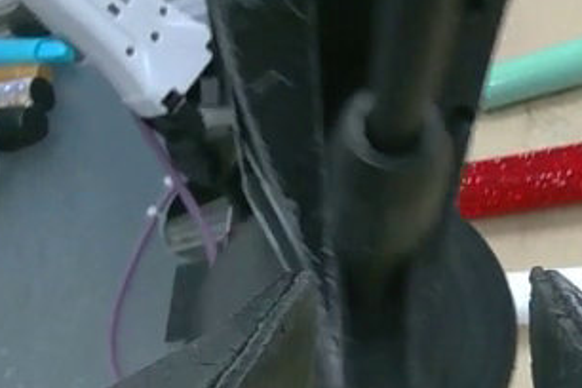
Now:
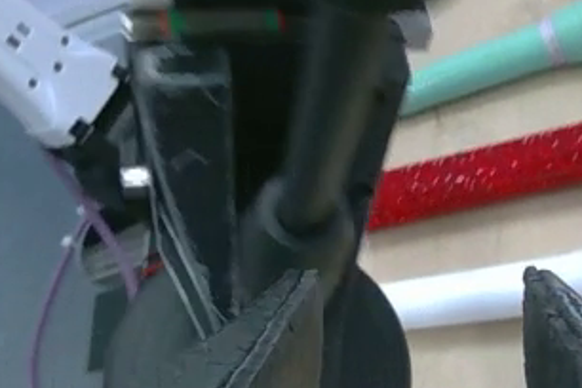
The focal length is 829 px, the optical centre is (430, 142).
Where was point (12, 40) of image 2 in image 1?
[112, 8]
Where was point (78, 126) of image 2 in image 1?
[171, 97]
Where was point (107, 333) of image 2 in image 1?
[187, 302]
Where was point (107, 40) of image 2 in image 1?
[201, 17]
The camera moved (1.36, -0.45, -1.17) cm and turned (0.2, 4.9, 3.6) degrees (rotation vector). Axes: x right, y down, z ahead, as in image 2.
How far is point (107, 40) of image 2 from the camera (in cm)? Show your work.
Same point in image 1: (201, 17)
Lens distortion: small
With the camera's turn undone = (201, 17) rotated by (-0.2, -4.9, -3.6) degrees = (115, 34)
Shift in x = 115 - 107 = 8 px, too small to triangulate
Depth by eye: about 83.8 cm
